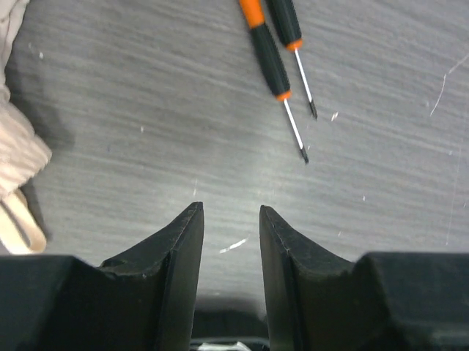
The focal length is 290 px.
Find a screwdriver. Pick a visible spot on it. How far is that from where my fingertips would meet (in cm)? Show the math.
Where the fingertips would meet: at (230, 209), depth ≈ 14.9 cm
Screwdriver: at (269, 58), depth ≈ 17.2 cm
Ahead = object depth - fingertip depth = 17.2 - 14.9 = 2.3 cm
Right of the fingertips ≈ 2.3 cm
Down from the fingertips ≈ -8.8 cm
Total distance = √(ahead² + right² + down²) = √(2.3² + 2.3² + (-8.8)²) = 9.4 cm
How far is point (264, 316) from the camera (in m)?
0.260
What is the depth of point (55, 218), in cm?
19.2
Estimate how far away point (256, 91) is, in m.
0.186
